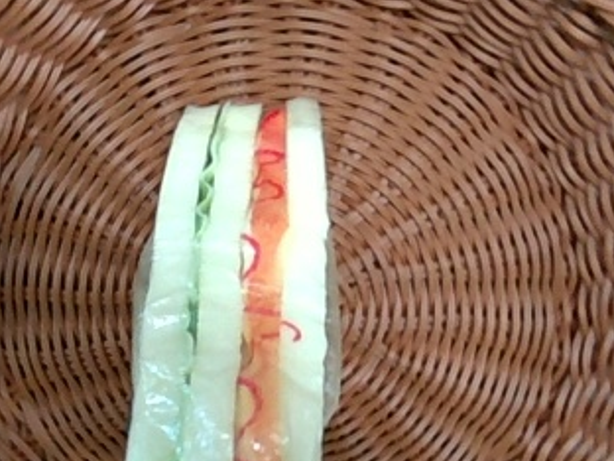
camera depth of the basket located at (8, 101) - 256 millimeters
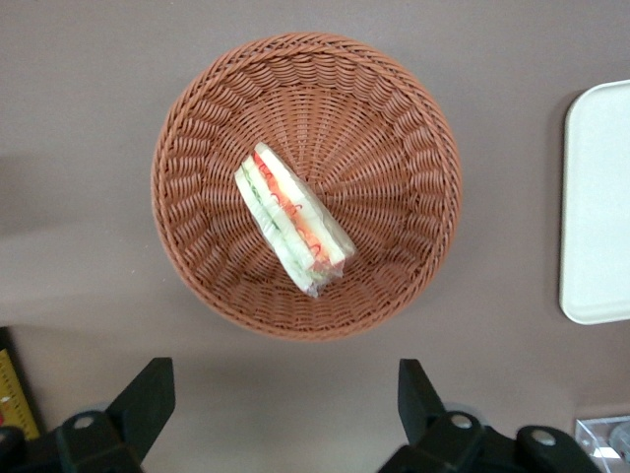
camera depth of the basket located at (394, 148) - 387 millimeters
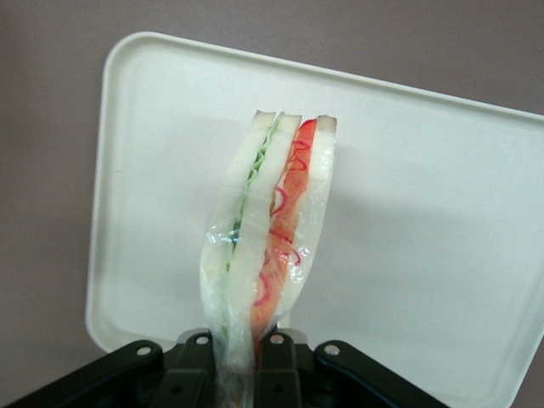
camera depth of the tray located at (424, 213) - 262 millimeters
